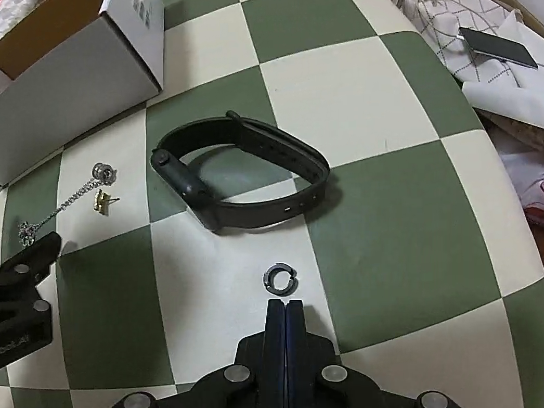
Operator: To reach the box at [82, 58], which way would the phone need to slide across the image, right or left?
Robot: left
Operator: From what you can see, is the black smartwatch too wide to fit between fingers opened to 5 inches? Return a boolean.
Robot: False
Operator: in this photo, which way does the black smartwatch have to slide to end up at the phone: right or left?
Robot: right
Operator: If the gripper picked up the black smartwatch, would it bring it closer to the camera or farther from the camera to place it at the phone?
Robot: farther
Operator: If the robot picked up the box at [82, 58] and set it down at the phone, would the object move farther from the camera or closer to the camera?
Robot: farther
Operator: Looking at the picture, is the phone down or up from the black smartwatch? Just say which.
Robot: up
